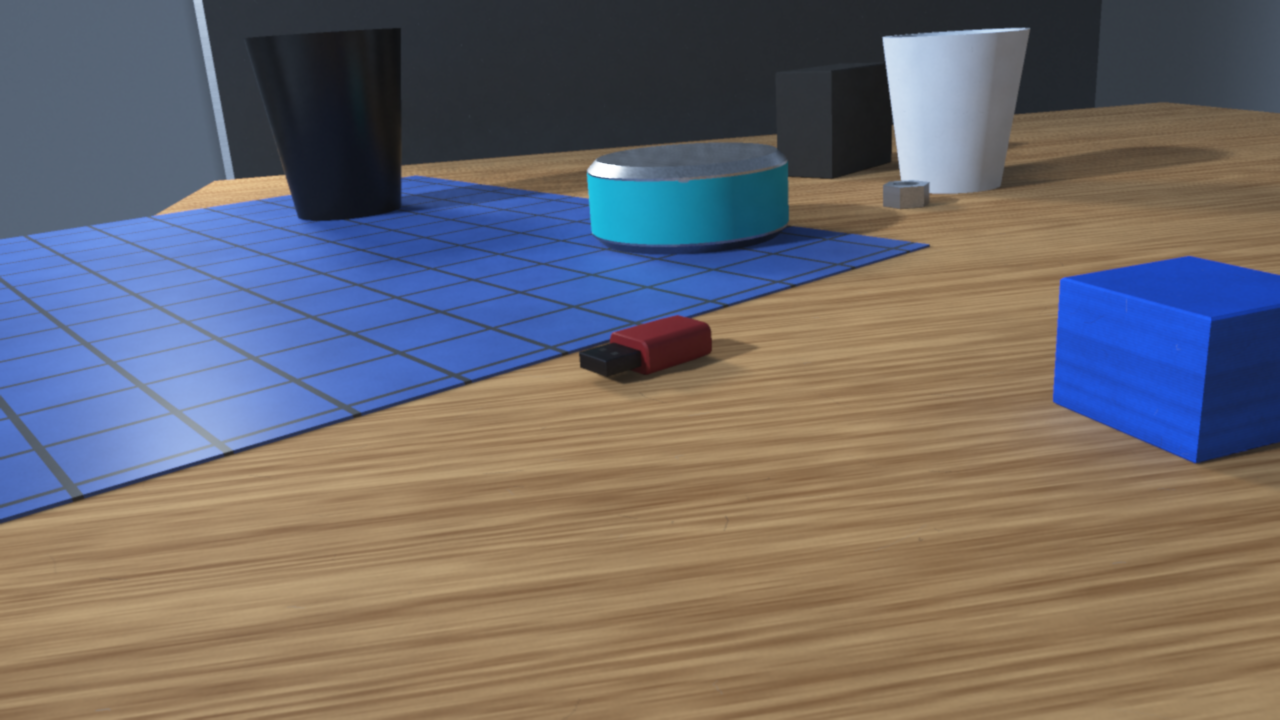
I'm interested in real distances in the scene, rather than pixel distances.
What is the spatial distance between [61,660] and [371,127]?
0.417 metres

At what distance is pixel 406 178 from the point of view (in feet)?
2.304

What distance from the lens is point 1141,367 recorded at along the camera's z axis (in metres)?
0.214

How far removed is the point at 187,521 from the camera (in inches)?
8.29

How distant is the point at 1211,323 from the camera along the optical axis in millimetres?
196

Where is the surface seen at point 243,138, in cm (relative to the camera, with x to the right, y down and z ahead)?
(-33.2, -18.6, 87.4)

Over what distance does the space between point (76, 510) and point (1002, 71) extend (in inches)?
17.05

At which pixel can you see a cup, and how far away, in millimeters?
(335, 118), 532 millimeters

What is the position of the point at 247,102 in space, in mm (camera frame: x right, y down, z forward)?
(-326, -214, 866)

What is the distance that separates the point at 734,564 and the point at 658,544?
0.62 inches

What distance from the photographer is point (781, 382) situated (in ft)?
0.876

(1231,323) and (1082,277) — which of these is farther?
(1082,277)

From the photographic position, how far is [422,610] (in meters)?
0.172

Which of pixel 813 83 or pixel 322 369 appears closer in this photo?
pixel 322 369

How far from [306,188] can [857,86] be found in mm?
308

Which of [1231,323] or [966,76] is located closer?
[1231,323]

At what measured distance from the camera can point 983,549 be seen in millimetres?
179

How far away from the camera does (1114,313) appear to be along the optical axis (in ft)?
0.717
